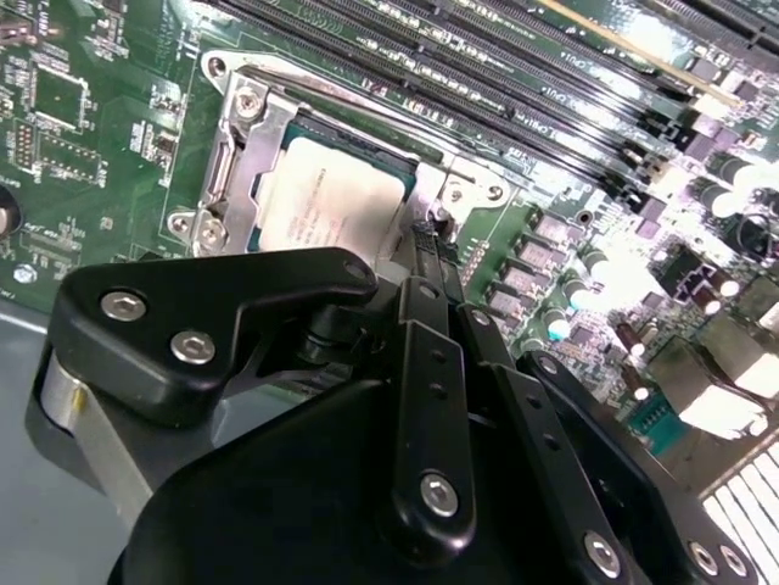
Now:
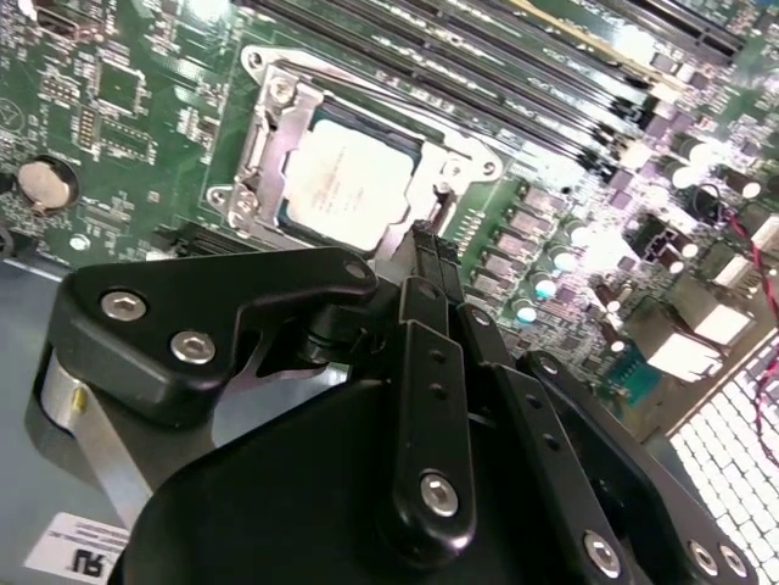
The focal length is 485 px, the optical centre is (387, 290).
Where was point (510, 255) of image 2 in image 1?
[519, 291]
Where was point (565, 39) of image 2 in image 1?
[589, 42]
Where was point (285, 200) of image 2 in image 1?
[257, 229]
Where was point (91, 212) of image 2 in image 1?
[36, 240]
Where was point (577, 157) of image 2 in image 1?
[599, 181]
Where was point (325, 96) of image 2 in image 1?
[301, 110]
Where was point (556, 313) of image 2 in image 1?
[570, 354]
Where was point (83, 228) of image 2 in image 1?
[28, 258]
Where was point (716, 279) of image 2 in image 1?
[759, 321]
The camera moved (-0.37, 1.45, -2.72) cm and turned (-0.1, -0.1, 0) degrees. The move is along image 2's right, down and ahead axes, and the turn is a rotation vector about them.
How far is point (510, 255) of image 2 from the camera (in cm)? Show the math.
Same point in image 1: (519, 291)
Lens distortion: small
Without the rotation = (519, 291) rotated by (0.1, 0.1, 0) degrees = (520, 290)
Parallax in y = 290 − 255 = 35 px
Pixels from centre = 290 − 290 = 0 px
Depth = (focal length × move down − pixels from centre × move ahead) / parallax = (485 × 1.45 − 0 × (-2.72)) / 35 = (703.25 − 0) / 35 = 703.25 / 35 = 20.1 cm
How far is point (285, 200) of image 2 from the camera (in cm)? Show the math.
Same point in image 1: (257, 229)
Lens distortion: small
Without the rotation = (257, 229) rotated by (0.1, 0.1, 0) degrees = (258, 228)
Parallax in y = 228 − 200 = 28 px
Pixels from centre = 228 − 290 = -62 px
Depth = (focal length × move down − pixels from centre × move ahead) / parallax = (485 × 1.45 − (-62) × (-2.72)) / 28 = (703.25 − 168.64) / 28 = 534.61 / 28 = 19.1 cm
